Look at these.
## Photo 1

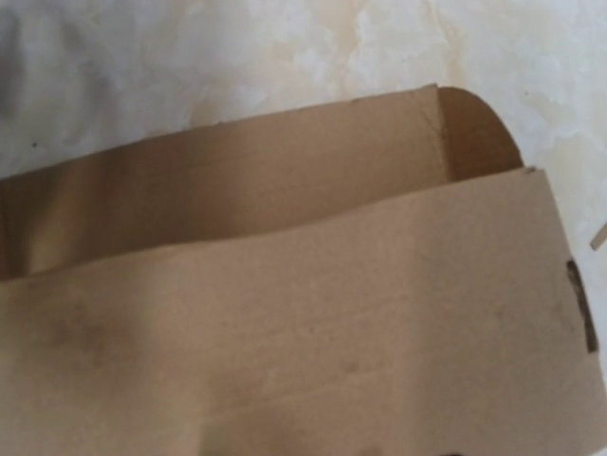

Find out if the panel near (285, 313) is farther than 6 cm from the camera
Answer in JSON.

{"answer": true}

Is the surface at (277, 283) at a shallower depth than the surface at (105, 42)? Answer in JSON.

{"answer": true}

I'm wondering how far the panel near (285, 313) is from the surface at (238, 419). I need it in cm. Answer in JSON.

{"answer_cm": 2.9}

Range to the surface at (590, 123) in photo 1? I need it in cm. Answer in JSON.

{"answer_cm": 21.5}

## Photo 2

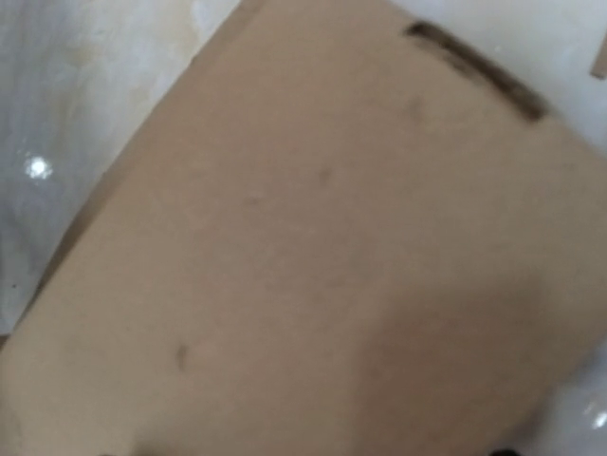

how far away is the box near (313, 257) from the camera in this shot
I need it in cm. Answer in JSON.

{"answer_cm": 8.1}

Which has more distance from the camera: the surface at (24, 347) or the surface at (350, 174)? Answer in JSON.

{"answer": "surface at (24, 347)"}

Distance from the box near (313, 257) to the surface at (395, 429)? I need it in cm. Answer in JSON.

{"answer_cm": 3.1}

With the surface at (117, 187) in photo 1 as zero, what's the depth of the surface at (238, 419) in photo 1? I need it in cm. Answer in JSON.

{"answer_cm": -5.8}

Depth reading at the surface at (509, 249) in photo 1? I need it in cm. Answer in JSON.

{"answer_cm": 13.4}

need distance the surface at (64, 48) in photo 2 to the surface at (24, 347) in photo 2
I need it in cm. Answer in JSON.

{"answer_cm": 16.4}

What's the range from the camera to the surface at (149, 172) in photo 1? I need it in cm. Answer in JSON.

{"answer_cm": 17.5}

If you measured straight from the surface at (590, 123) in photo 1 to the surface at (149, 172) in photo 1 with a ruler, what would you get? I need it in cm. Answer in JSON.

{"answer_cm": 20.6}

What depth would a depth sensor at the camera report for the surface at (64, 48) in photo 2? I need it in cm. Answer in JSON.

{"answer_cm": 21.6}

